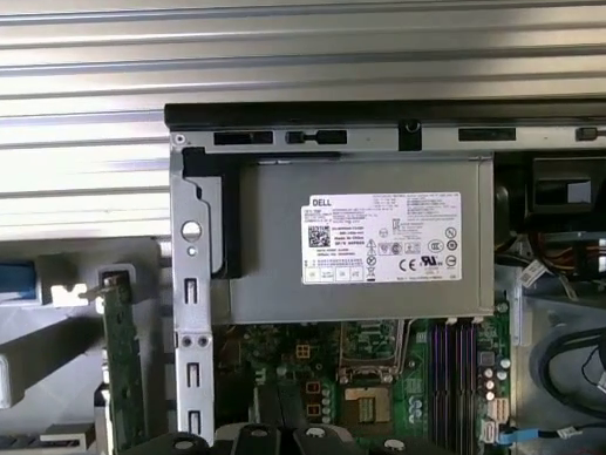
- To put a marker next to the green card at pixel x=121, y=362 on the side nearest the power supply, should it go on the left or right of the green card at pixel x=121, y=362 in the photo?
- right
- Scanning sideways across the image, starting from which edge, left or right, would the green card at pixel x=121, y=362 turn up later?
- right
